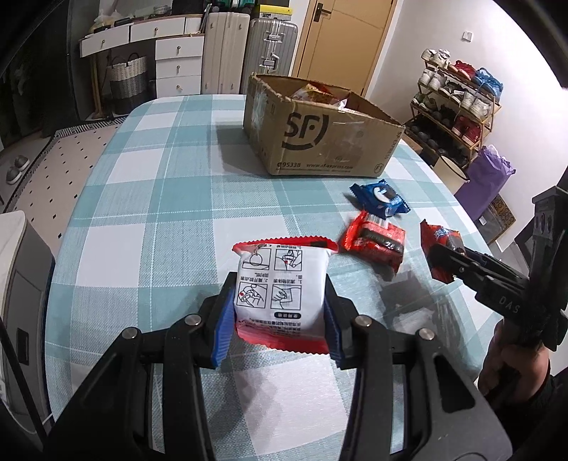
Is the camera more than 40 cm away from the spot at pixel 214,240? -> No.
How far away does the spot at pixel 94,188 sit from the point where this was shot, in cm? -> 21.0 cm.
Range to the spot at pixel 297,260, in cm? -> 10.8 cm.
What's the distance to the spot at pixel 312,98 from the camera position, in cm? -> 27.1 cm.
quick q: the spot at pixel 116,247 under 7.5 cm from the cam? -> No.
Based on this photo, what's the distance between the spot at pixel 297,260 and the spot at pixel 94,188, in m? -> 0.278 m.
